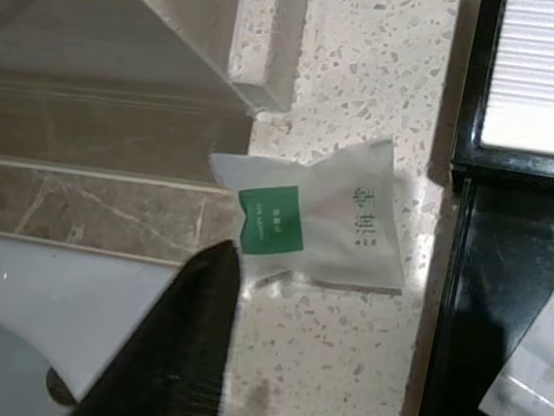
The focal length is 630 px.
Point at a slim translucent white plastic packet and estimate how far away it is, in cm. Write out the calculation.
Location: (320, 234)
Opposite edges: (241, 226), (393, 214)
Span in pixels = √((393 − 241)² + (226 − 214)²) = 152 px
Real span ≈ 6.5 cm
Depth = focal length × real span ÷ span in pixels = 630 × 6.5 ÷ 152 = 26.9 cm
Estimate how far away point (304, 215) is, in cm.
26.9
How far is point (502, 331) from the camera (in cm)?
26.7
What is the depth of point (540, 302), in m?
0.264
